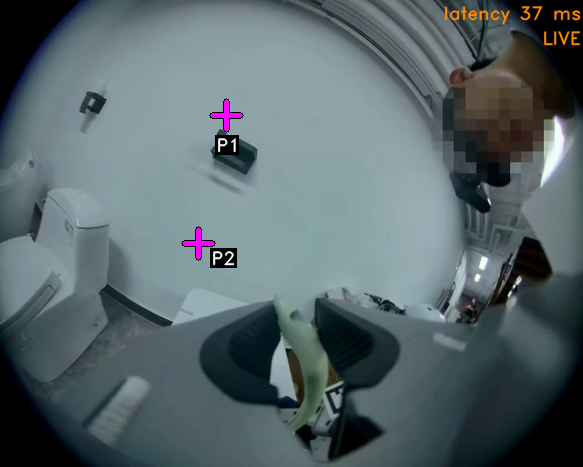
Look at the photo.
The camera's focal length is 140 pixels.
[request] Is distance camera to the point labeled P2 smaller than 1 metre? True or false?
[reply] true
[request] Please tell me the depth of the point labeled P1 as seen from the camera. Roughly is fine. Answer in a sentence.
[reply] Along the camera's viewing axis, the point labeled P1 is 0.47 metres out.
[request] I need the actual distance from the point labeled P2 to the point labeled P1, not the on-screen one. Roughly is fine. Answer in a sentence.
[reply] Measured in 3D, the distance from the point labeled P2 to the point labeled P1 is 0.61 metres.
